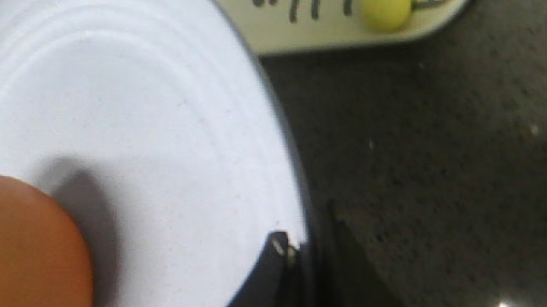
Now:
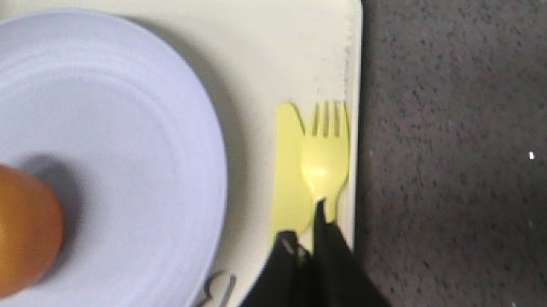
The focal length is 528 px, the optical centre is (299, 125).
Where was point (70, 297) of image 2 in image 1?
out of view
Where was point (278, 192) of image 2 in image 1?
out of view
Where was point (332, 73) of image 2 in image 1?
out of view
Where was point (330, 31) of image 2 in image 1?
out of view
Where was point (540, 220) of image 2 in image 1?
out of view
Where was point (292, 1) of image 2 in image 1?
out of view
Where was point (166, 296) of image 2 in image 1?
out of view
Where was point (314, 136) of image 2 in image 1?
out of view
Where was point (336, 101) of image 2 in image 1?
out of view
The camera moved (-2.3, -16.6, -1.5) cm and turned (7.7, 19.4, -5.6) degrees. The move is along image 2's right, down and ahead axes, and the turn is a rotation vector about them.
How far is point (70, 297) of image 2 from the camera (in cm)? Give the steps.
Same point in image 1: out of view, so can't triangulate
Estimated depth ≈ 29.0 cm
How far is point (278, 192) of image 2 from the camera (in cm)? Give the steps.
Same point in image 1: out of view, so can't triangulate
Estimated depth ≈ 28.3 cm
